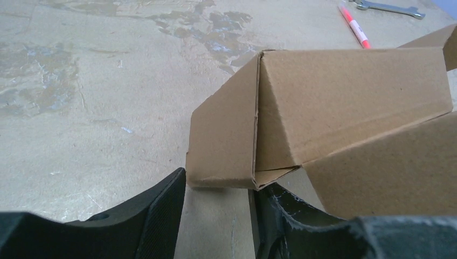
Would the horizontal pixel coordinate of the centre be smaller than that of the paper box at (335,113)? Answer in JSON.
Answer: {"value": "yes"}
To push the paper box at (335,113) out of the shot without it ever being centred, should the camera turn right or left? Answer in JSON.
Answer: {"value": "left"}
